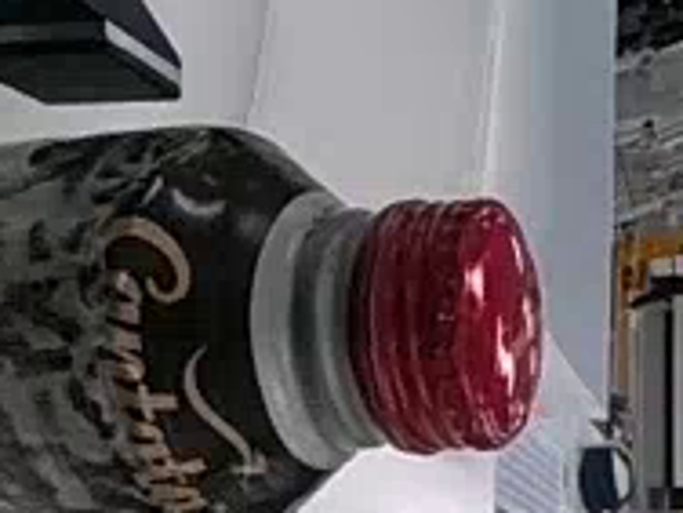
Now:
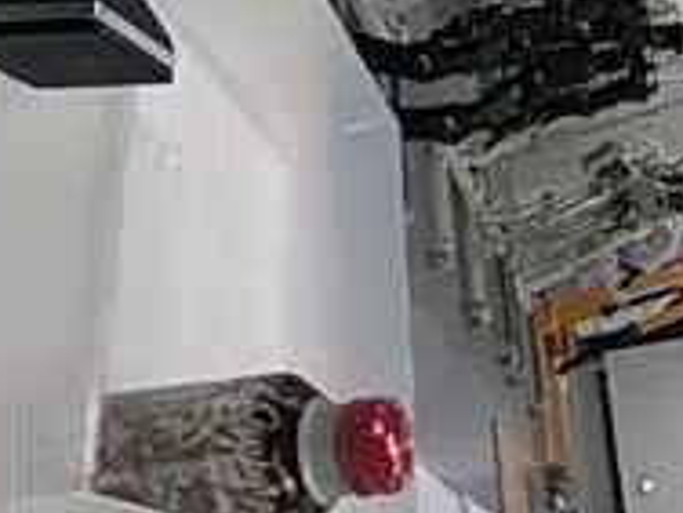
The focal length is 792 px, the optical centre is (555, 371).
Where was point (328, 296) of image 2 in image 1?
[536, 139]
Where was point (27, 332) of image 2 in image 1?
[411, 63]
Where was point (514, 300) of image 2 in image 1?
hidden
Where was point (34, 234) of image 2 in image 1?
out of view
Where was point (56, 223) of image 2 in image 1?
out of view
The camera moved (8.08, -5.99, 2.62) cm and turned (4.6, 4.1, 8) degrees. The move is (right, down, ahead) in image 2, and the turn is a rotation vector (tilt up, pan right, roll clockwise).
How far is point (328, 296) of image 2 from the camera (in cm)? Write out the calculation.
In image 1: (536, 139)
Lens distortion: small
Without the rotation = (536, 139) rotated by (-4.6, -4.1, -8) degrees = (453, 214)
Disparity in x = 453 - 328 = 125 px
Pixels from centre = 453 - 555 = -102 px
Depth = (focal length * move right - pixels from centre * move ahead) / disparity = (792 * 8.08 - (-102) * 2.62) / 125 = (6399.36 - (-267.24)) / 125 = 6666.6 / 125 = 53.3 cm
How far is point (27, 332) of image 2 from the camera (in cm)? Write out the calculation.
In image 1: (411, 63)
Lens distortion: small
Without the rotation = (411, 63) rotated by (-4.6, -4.1, -8) degrees = (319, 156)
Disparity in x = 319 - 27 = 292 px
Pixels from centre = 319 - 555 = -236 px
Depth = (focal length * move right - pixels from centre * move ahead) / disparity = (792 * 8.08 - (-236) * 2.62) / 292 = (6399.36 - (-618.32)) / 292 = 7017.68 / 292 = 24.0 cm
